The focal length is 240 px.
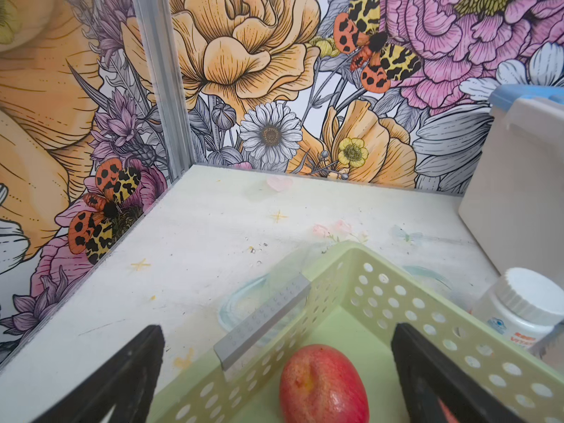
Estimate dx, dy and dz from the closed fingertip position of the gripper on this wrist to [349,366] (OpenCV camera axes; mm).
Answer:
(47, 52, 71)

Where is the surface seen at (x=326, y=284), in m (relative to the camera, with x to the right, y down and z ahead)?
(0.039, 0.058, 0.206)

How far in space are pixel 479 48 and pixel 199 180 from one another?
501 millimetres

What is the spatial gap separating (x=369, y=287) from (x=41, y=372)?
0.301m

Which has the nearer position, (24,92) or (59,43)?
(24,92)

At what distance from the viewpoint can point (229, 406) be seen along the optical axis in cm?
16.8

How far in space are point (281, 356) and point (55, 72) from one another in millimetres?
360

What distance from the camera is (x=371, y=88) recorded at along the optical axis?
402 millimetres

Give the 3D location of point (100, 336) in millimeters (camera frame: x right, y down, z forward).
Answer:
(-178, 115, 236)

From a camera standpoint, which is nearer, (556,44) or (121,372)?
(121,372)

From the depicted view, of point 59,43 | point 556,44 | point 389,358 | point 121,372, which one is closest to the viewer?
point 121,372

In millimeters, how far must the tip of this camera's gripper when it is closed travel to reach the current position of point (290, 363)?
88

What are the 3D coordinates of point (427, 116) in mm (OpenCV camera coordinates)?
(258, -159, 418)

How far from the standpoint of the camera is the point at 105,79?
1.042 feet

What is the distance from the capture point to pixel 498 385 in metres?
0.162

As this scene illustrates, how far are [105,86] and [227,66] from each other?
0.608 ft

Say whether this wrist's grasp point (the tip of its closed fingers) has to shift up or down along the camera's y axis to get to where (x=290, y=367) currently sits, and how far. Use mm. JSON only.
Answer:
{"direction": "down", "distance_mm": 53}

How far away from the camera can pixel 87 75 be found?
29.2 centimetres

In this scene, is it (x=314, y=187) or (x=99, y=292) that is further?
(x=314, y=187)

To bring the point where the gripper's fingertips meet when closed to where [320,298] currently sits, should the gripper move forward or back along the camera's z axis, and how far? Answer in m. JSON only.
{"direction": "forward", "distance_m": 0.112}

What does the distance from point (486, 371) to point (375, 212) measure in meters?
0.262

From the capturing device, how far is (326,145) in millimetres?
468

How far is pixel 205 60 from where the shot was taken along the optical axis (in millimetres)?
401

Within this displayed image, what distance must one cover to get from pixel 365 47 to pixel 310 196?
0.239 m

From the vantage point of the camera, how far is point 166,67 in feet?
1.318

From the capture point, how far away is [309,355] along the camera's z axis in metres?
0.167

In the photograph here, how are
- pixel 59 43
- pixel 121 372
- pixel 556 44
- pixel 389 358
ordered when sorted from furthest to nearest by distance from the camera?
pixel 556 44 → pixel 59 43 → pixel 389 358 → pixel 121 372
